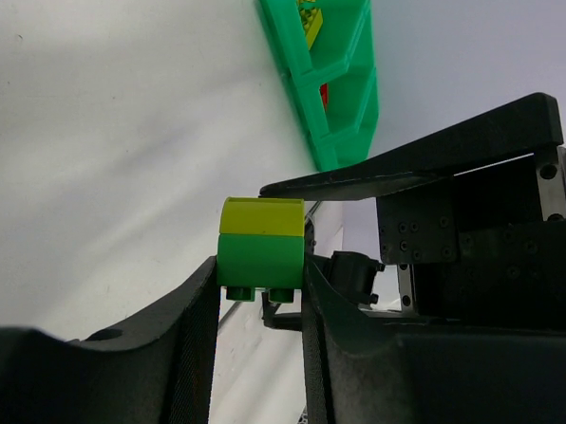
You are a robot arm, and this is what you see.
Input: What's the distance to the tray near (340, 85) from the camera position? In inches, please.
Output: 24.1 inches.
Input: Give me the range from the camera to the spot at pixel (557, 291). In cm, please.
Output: 14.1 centimeters.
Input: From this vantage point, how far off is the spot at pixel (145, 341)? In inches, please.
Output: 2.7 inches.
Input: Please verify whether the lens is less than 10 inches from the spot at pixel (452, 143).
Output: Yes.
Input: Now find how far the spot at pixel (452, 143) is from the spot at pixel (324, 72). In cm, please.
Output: 34.8 centimeters.
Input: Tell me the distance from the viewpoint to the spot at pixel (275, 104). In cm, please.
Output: 48.7 centimeters.
